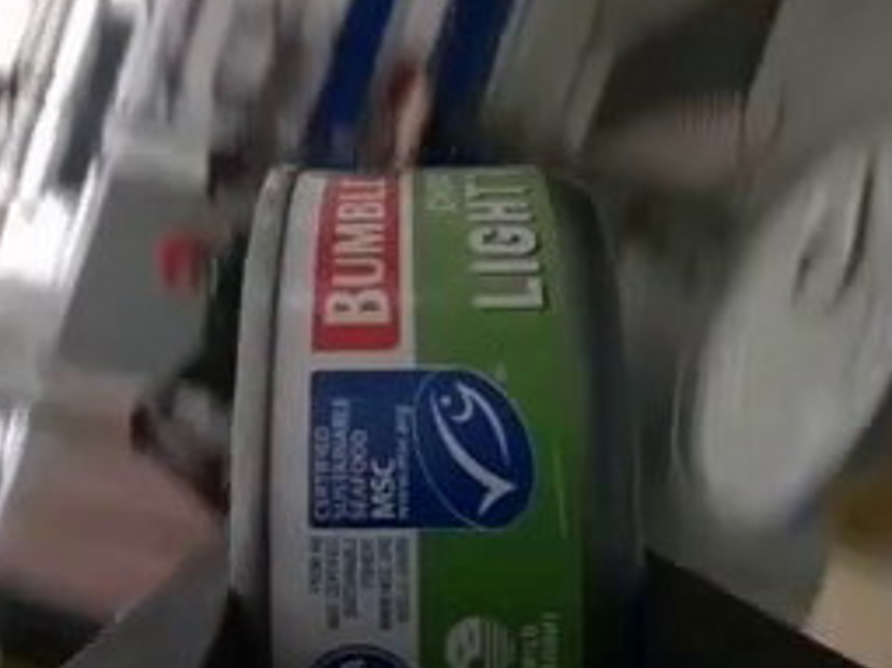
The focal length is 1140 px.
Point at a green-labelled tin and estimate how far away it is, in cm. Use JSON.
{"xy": [435, 543], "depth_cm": 8.9}
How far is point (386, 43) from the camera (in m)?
4.50
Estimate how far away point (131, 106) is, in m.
4.36
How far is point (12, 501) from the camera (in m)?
3.48
